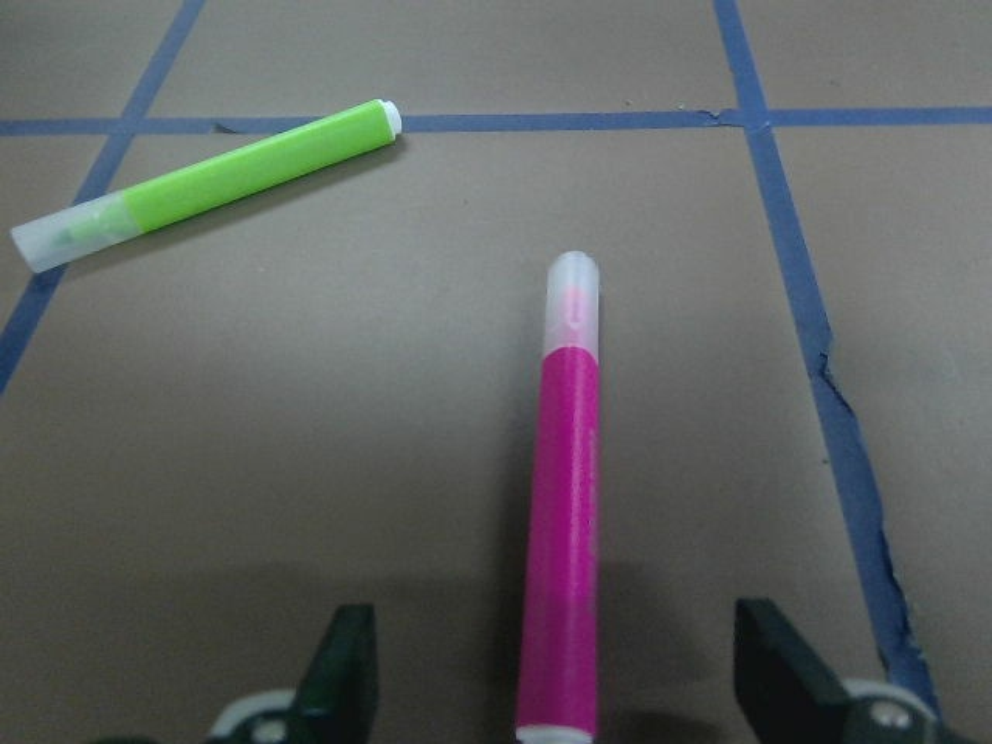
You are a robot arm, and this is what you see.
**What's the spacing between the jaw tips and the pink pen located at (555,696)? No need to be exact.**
I estimate 0.02 m.

